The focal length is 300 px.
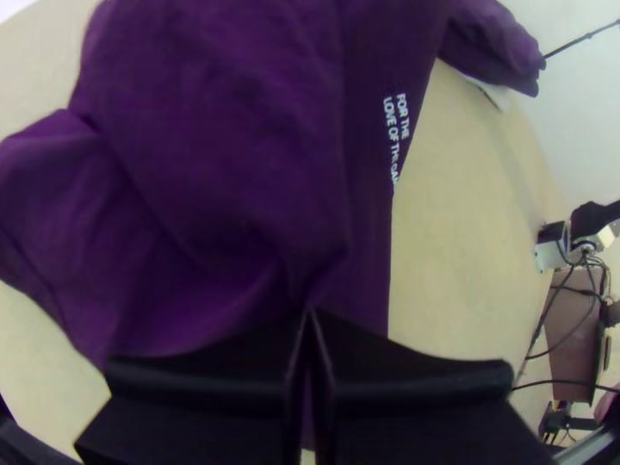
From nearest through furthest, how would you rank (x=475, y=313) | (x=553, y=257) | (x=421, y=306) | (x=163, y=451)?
(x=163, y=451)
(x=421, y=306)
(x=475, y=313)
(x=553, y=257)

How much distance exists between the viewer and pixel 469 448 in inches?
1.18

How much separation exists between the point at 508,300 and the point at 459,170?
19.5 cm

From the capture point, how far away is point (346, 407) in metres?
0.038

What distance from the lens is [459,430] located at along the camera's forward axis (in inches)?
1.34

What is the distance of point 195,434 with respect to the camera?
1.34 inches

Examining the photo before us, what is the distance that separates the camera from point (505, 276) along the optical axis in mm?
345

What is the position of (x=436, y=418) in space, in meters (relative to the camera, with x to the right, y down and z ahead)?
(0.020, 0.030, 0.038)

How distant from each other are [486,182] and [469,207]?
0.070 metres

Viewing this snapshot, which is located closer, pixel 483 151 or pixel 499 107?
pixel 483 151

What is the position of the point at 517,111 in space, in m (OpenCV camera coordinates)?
(0.459, -0.269, 0.498)

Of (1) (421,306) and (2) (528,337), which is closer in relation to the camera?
(1) (421,306)

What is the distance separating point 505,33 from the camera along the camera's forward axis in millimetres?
295

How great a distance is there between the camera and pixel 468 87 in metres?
0.394

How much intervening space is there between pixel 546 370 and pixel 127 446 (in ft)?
2.209

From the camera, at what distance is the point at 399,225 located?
0.870ft

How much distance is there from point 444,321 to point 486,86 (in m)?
0.401
